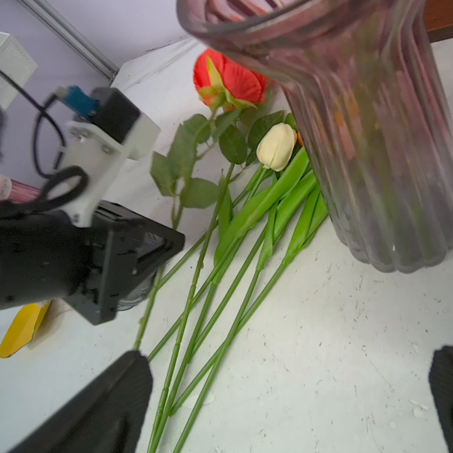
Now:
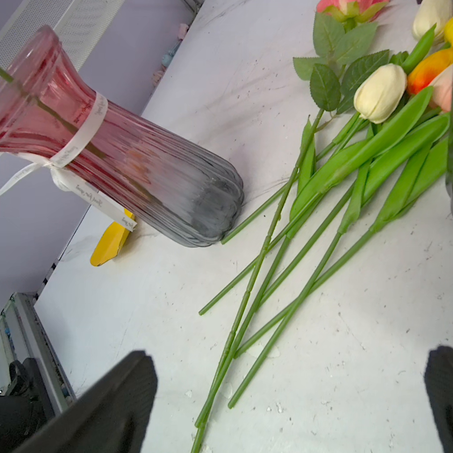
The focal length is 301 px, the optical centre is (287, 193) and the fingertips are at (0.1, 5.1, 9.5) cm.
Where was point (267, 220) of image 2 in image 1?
[190, 270]
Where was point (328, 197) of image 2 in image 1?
[246, 240]
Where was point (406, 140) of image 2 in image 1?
[302, 182]
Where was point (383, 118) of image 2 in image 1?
[282, 166]
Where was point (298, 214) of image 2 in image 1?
[221, 259]
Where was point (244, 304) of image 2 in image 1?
[174, 358]
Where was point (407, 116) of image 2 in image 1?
[299, 164]
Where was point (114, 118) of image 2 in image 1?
[22, 198]
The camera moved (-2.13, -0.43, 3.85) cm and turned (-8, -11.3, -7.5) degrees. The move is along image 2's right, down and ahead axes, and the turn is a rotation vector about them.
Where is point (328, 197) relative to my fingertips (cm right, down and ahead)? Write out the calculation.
In image 1: (246, 240)
Lens distortion: small
Without the rotation = (246, 240) rotated by (8, 11.3, 7.5) degrees = (303, 196)
Shift in x = 303 − 328 = -25 px
Pixels from centre = 303 − 287 = 16 px
Depth = (focal length × move right − pixels from centre × move ahead) ÷ shift = (301 × (-2.13) − 16 × 3.85) ÷ (-25) = (-641.13 − 61.6) ÷ (-25) = -702.73 ÷ (-25) = 28.1 cm
Right of the camera = (x − centre x) × depth ÷ focal length = (328 − 287) × 28.1 ÷ 301 = 3.8 cm
Down from the camera = (y − centre y) × depth ÷ focal length = (197 − 193) × 28.1 ÷ 301 = 0.4 cm
Offset = (right, down, depth) − fingertips = (3.8, 0.4, 28.1) − (0.1, 5.1, 9.5) = (3.7, -4.7, 18.6) cm
Would the fingertips close on that exact spot? no
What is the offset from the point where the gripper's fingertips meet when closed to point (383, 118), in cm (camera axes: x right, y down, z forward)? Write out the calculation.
In image 1: (282, 166)
Lens distortion: small
Without the rotation = (282, 166) rotated by (8, 11.3, 7.5) degrees = (349, 125)
Shift in x = 349 − 383 = -34 px
Pixels from centre = 349 − 287 = 62 px
Depth = (focal length × move right − pixels from centre × move ahead) ÷ shift = (301 × (-2.13) − 62 × 3.85) ÷ (-34) = (-641.13 − 238.7) ÷ (-34) = -879.83 ÷ (-34) = 25.9 cm
Right of the camera ≈ 8.3 cm
Down from the camera ≈ -6.0 cm
Offset = (right, down, depth) − fingertips = (8.3, -6.0, 25.9) − (0.1, 5.1, 9.5) = (8.2, -11.1, 16.4) cm
Would the fingertips close on that exact spot? no
